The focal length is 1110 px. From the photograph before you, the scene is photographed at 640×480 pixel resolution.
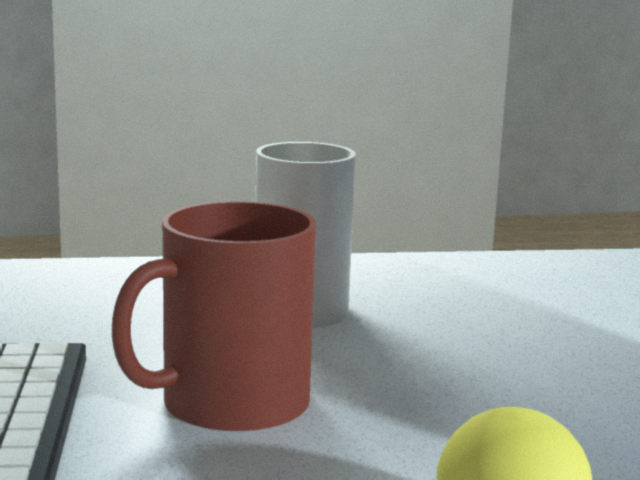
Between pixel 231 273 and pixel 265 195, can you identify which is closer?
pixel 231 273

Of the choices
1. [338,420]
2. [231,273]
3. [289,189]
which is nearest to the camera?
[231,273]

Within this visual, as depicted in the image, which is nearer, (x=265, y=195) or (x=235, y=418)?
(x=235, y=418)

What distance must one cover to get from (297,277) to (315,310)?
6.16 inches

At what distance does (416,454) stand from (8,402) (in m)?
0.214

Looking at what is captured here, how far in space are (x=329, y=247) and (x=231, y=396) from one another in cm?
17.1

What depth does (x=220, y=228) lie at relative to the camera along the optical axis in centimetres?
63.9

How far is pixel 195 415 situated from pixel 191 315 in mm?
57

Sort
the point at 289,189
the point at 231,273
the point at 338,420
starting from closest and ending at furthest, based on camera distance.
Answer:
the point at 231,273
the point at 338,420
the point at 289,189

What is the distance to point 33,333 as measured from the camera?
2.343ft

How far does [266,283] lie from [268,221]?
0.244 ft

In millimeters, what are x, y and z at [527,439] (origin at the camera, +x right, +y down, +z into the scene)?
(85, 82, 454)

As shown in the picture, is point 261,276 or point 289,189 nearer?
point 261,276

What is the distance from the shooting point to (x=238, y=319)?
0.573 metres

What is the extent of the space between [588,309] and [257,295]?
31.6 cm

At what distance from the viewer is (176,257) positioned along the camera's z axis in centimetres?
57.7

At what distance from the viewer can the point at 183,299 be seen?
580mm

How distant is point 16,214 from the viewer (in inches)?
122.51

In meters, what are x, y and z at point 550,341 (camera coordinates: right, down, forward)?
(0.152, 0.067, 0.731)

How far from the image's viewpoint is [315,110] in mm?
2061

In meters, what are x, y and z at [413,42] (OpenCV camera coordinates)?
(0.173, -0.366, 2.053)

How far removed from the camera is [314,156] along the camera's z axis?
2.523 feet

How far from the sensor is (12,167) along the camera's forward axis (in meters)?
3.072
